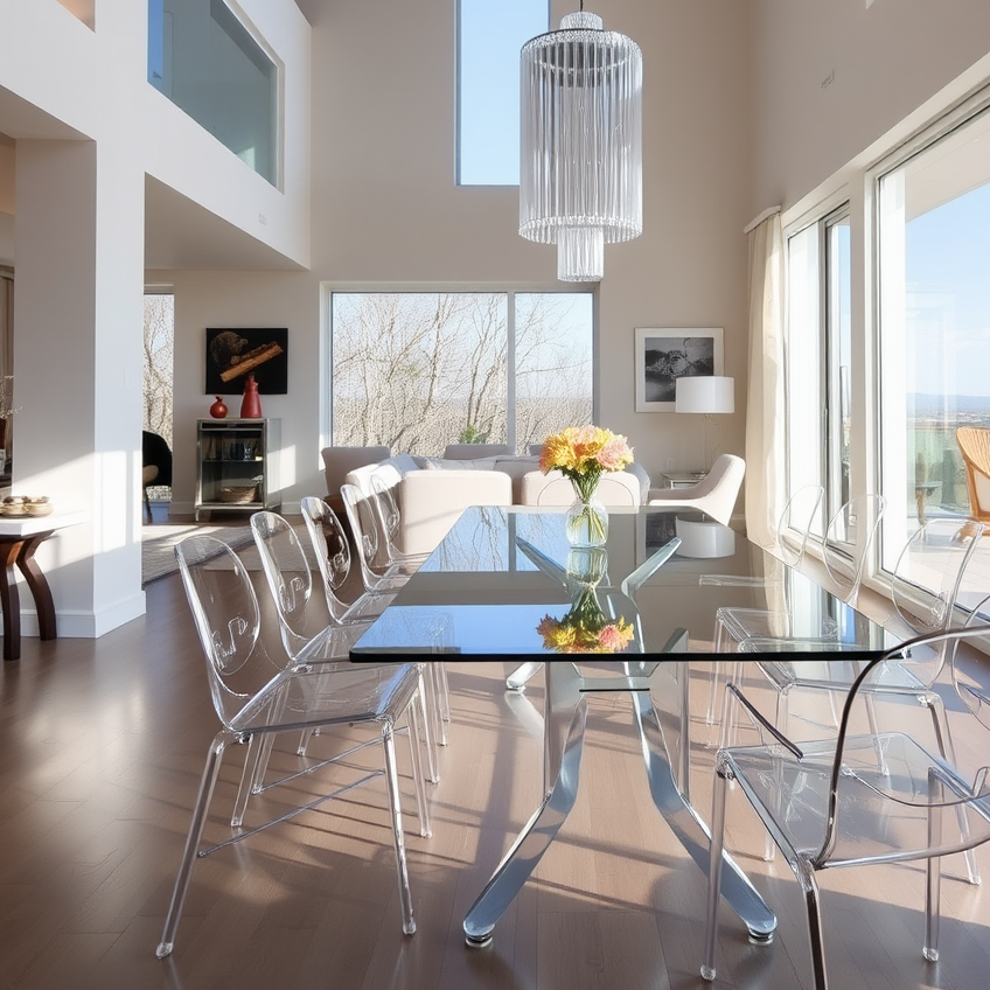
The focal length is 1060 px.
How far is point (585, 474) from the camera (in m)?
3.084
